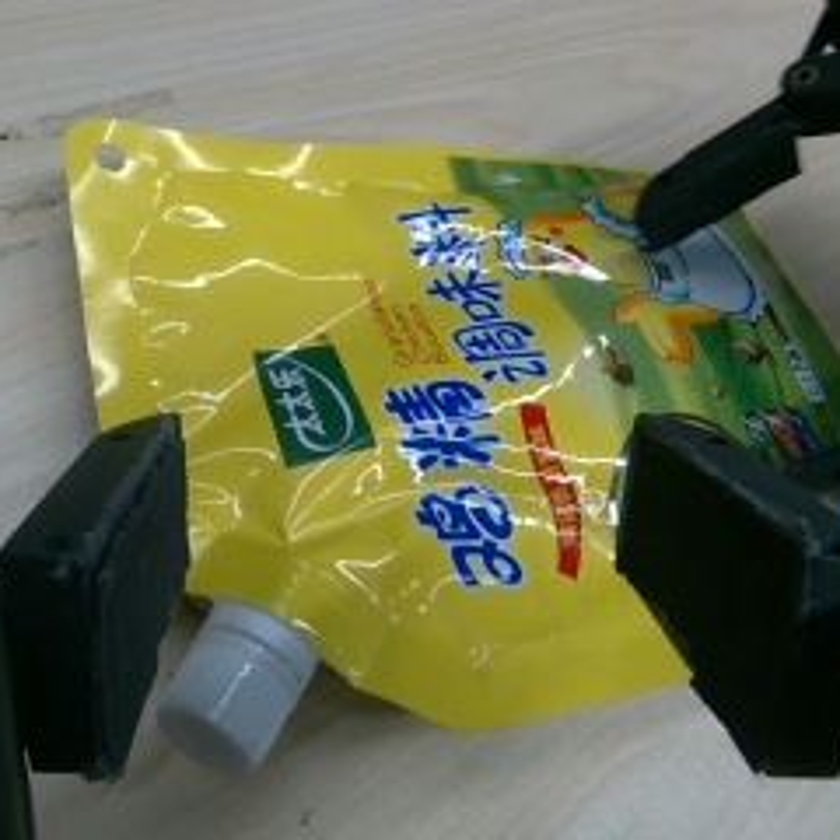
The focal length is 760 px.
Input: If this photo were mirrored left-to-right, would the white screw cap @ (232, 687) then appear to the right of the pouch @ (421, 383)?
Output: yes
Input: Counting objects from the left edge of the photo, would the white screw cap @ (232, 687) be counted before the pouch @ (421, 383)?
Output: yes
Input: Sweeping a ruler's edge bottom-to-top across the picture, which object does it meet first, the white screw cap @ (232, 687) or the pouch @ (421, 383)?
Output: the white screw cap
